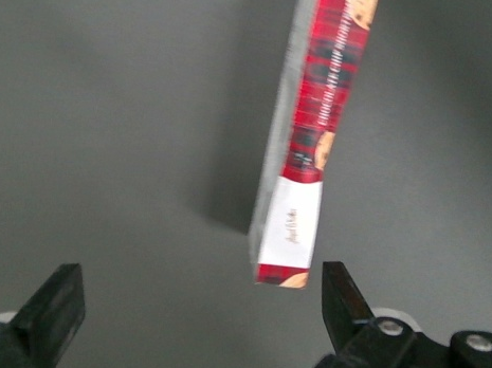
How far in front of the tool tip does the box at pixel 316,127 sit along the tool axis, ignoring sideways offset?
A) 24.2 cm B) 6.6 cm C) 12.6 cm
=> C
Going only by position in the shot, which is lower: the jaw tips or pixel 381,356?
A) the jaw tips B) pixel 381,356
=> B
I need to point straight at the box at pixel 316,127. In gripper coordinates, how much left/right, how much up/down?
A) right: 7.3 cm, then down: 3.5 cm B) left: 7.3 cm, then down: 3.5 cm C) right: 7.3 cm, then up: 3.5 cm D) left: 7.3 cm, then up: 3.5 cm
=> C
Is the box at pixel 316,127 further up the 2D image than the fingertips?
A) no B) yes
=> B
